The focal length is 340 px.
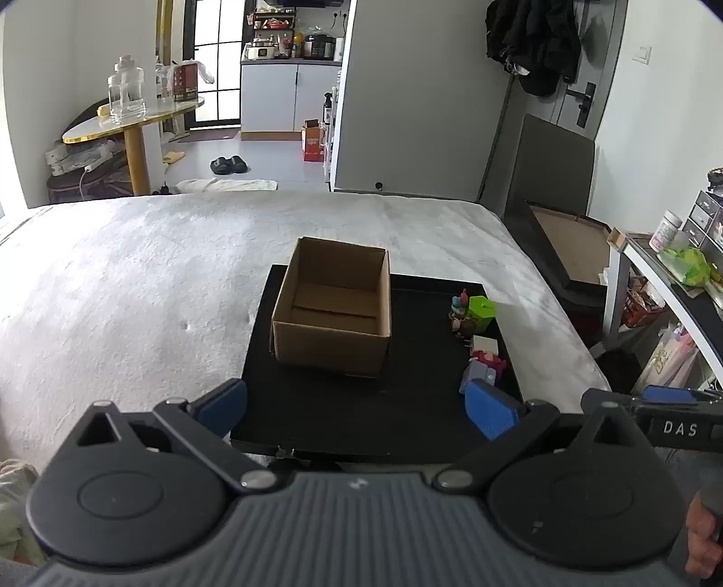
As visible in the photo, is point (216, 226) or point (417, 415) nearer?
point (417, 415)

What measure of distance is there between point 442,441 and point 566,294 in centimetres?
55.4

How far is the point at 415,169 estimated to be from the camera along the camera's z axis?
1.836m

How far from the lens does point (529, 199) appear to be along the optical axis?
3.275 ft

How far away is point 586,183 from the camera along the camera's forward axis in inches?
39.47

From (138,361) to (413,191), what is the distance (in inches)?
71.46

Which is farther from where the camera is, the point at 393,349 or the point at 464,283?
the point at 464,283

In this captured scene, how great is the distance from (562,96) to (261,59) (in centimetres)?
227.0

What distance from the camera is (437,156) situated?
1.784 m

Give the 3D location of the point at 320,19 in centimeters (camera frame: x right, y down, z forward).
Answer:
(-33.1, -256.4, 225.6)

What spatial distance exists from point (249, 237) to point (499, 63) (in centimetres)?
166.7

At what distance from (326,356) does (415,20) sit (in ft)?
5.569

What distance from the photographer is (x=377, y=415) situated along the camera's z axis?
1.413ft

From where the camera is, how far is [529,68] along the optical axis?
106.1 centimetres

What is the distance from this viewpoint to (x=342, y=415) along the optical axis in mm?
423

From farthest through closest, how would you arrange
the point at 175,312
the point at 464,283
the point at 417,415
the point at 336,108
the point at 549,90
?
the point at 336,108, the point at 549,90, the point at 464,283, the point at 175,312, the point at 417,415

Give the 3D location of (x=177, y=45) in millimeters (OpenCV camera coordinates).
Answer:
(-1735, -2456, 2180)

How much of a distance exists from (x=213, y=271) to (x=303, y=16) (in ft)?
9.876

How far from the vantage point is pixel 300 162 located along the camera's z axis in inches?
90.57

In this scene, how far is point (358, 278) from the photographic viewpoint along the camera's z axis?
1.903 ft

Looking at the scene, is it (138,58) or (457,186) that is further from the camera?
(457,186)

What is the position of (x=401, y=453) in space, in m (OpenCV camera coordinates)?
(0.056, 0.195, 0.392)

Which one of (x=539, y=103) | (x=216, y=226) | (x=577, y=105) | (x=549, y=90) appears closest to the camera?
(x=216, y=226)
